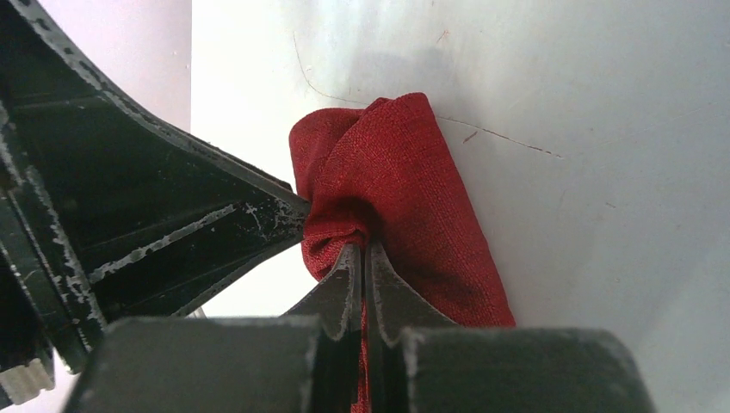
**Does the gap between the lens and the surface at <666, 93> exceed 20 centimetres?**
no

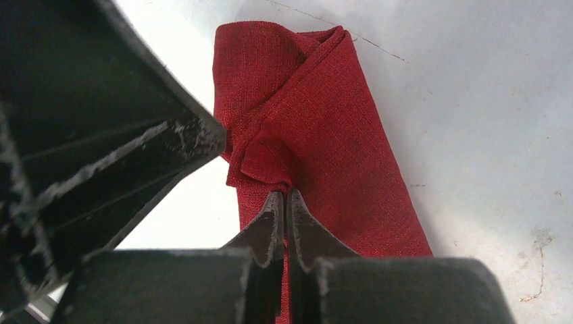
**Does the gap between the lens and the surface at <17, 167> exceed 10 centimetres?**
no

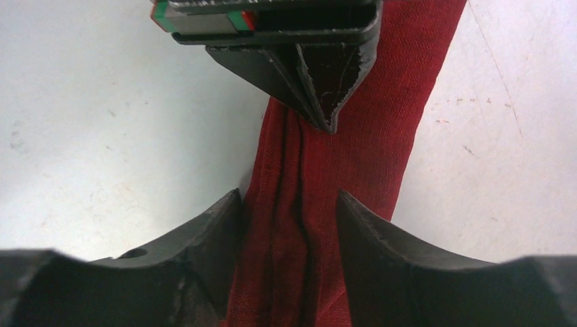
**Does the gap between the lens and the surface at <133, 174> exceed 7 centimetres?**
yes

